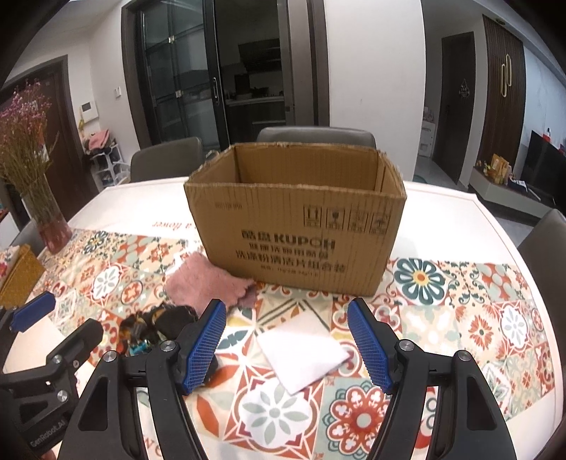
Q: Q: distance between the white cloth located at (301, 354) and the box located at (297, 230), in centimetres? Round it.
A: 13 centimetres
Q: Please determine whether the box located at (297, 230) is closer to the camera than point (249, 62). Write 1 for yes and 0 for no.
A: 1
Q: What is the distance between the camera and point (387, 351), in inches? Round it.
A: 3 inches
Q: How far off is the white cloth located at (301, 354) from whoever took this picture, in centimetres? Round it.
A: 22 centimetres
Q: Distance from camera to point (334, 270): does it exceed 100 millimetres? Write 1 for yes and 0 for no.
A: 1
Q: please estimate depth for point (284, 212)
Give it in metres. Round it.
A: 0.21 metres
